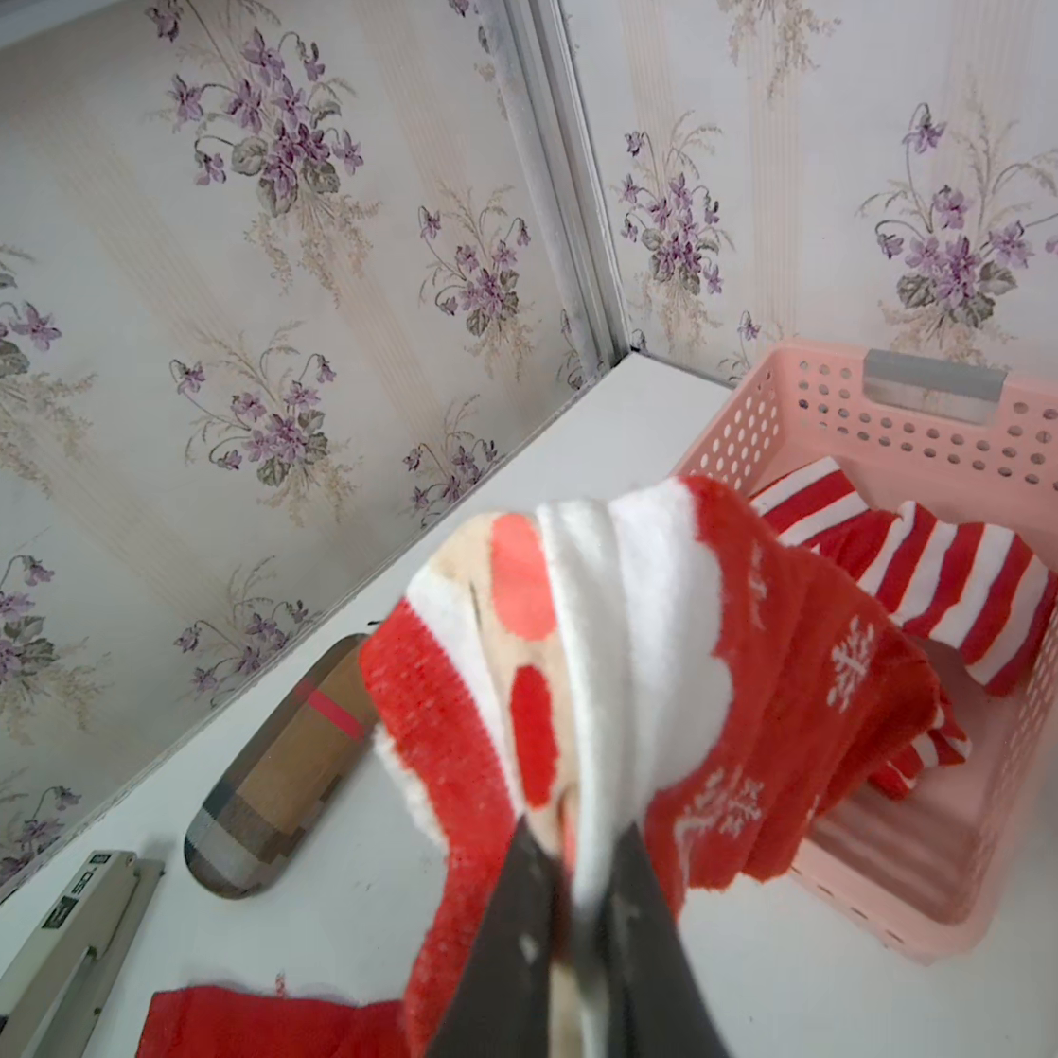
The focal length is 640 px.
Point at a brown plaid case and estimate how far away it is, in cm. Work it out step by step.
Location: (268, 800)
Edge pixels: (251, 738), (333, 794)
Size in pixels = √((333 − 251)² + (794 − 738)²) = 99 px
Physical size ≈ 6.0 cm
Depth = focal length × physical size / size in pixels = 640 × 6.0 / 99 = 38.8 cm
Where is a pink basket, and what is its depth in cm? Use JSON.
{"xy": [905, 862], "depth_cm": 29.9}
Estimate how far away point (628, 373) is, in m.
0.625
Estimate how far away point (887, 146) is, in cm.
39.3
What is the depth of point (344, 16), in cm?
43.6
